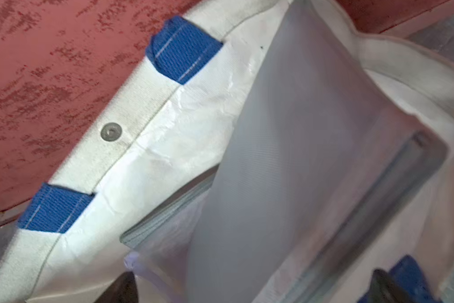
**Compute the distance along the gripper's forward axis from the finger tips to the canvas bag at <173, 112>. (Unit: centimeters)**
13.4 centimeters

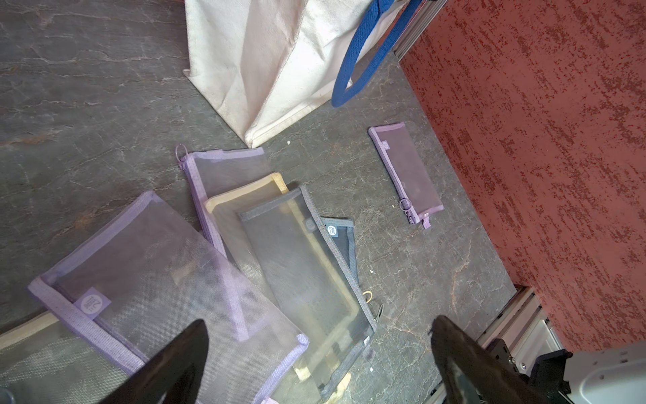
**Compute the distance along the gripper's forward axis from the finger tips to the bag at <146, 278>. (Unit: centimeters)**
10.8 centimeters

